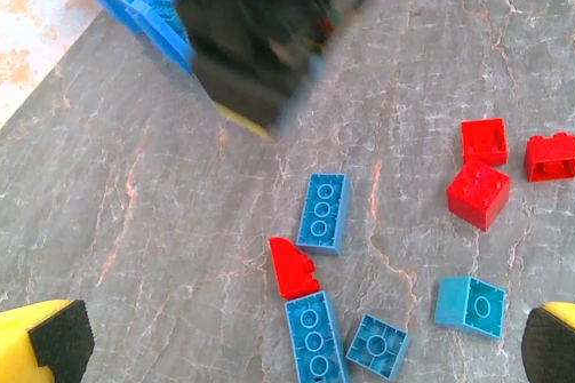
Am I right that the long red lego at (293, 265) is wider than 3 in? No.
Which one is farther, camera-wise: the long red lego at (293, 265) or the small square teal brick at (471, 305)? The long red lego.
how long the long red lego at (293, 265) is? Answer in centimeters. Around 4.4 cm.
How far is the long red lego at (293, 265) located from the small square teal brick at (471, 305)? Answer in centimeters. Around 12.6 cm.
